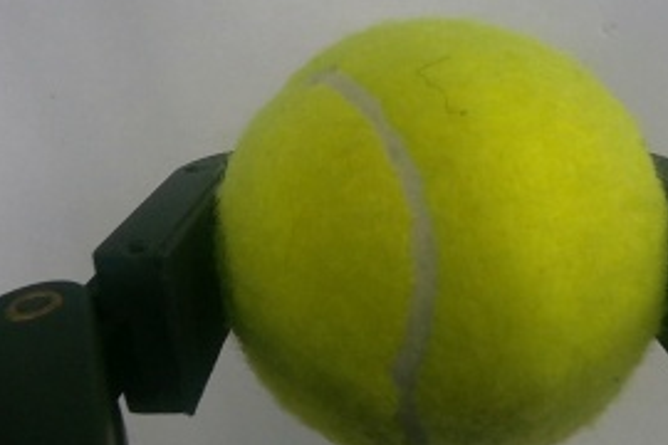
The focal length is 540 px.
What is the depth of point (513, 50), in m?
0.078
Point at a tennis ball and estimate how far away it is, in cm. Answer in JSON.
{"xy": [444, 203], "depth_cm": 6.5}
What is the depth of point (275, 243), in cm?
7.1
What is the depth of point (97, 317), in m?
0.070
